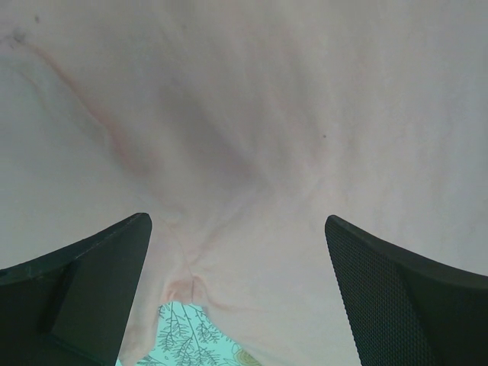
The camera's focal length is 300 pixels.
Q: The cloth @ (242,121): nearer than 8 cm to the end effector's fingertips? (Y/N)
A: Y.
